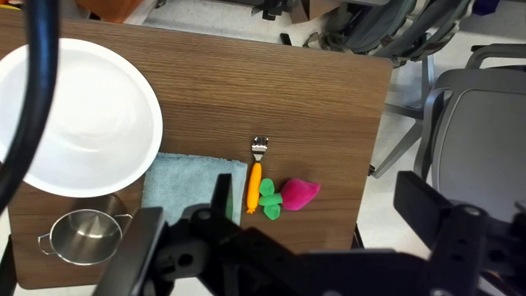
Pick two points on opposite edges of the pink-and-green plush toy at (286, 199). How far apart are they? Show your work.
True size ~ 9.5 cm
Opposite edges: (259, 199), (312, 199)
Size in pixels = 312 - 259 = 53 px
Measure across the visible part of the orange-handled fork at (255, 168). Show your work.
True size ~ 14.3 cm
Opposite edges: (248, 212), (261, 137)
Size in pixels = sqrt((261 - 248)**2 + (212 - 137)**2) = 76 px
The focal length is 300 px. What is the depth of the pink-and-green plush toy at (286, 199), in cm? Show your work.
Depth = focal length * true size / size in pixels = 300 * 9.5 / 53 = 53.8 cm
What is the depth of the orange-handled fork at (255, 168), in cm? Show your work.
Depth = focal length * true size / size in pixels = 300 * 14.3 / 76 = 56.4 cm
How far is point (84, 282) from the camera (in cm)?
53.5
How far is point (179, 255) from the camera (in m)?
0.112
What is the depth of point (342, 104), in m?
0.538
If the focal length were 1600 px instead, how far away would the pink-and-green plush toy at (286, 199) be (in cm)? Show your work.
Depth = focal length * true size / size in pixels = 1600 * 9.5 / 53 = 286.8 cm
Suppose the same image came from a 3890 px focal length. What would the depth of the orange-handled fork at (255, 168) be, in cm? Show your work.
Depth = focal length * true size / size in pixels = 3890 * 14.3 / 76 = 731.9 cm
